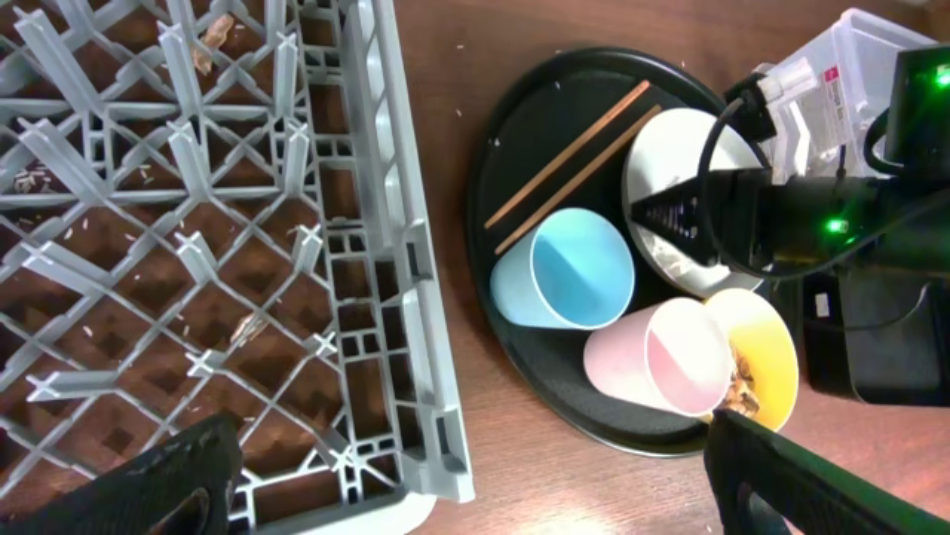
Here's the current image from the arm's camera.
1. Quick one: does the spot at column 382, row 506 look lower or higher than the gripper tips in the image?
lower
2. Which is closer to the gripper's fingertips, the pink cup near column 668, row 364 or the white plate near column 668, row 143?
the pink cup
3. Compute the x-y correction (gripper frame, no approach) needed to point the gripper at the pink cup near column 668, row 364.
right 5.8 in; down 6.2 in
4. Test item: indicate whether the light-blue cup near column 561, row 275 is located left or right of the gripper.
right
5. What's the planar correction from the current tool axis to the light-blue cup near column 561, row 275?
right 2.5 in; down 3.5 in
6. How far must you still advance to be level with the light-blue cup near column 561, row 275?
approx. 9.7 in
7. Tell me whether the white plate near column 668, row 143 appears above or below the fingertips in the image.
above
